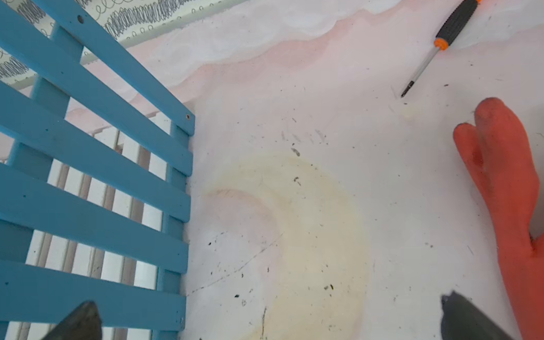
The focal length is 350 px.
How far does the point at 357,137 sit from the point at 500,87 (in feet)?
0.343

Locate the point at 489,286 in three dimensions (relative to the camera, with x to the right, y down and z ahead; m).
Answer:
(0.124, 0.060, 0.211)

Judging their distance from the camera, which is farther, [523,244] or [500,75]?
[500,75]

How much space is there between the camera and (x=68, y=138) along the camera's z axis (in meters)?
0.193

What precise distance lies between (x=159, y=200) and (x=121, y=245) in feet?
0.161

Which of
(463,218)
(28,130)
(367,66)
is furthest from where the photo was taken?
(367,66)

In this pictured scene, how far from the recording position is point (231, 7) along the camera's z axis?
0.407 m

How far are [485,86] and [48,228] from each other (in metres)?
0.288

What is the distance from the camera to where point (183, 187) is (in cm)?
30.6

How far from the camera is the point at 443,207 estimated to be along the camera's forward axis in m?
0.233

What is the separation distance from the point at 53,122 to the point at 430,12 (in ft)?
0.961

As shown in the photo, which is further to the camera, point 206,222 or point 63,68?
point 206,222

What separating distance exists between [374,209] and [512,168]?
0.284 feet

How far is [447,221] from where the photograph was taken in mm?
230

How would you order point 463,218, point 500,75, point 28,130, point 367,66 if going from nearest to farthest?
point 28,130
point 463,218
point 500,75
point 367,66

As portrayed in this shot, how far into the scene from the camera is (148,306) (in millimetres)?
234

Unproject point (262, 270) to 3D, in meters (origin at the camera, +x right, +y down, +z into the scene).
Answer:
(-0.007, 0.065, 0.260)

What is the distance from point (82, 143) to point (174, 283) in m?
0.120

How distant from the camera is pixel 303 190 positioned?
10.67 inches

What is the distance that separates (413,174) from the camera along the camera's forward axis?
247mm

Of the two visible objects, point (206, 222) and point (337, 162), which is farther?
point (206, 222)

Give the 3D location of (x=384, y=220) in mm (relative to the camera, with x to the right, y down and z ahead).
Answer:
(76, 30, 243)

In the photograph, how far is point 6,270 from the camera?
6.07 inches
